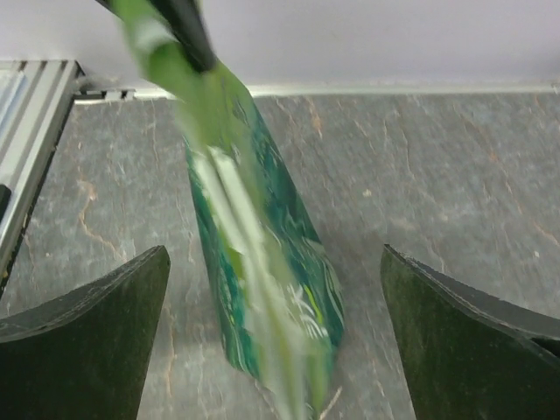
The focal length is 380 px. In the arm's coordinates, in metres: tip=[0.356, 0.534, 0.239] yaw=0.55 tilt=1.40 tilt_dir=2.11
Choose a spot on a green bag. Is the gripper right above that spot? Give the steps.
Green bag: at (273, 280)
Going straight down, the gripper lands at: (273, 255)
Gap right in the image ≈ 0.000 m
Gap up in the image ≈ -0.009 m
Image right, in the arm's axes = (cos(yaw), sin(yaw)) = (cos(0.55), sin(0.55)) = (0.853, 0.523)
Image up, in the arm's axes = (-sin(yaw), cos(yaw)) = (-0.523, 0.853)
Move = gap right × image right + gap up × image up = 0.000 × (0.853, 0.523) + (-0.009) × (-0.523, 0.853) = (0.005, -0.008) m
Goal = tip + move = (0.356, 0.534) + (0.005, -0.008) = (0.361, 0.526) m
Length of the move = √(0.005² + (-0.008)²) = 0.009 m
Lined up (within 0.02 m)? 0.009 < 0.02, so yes
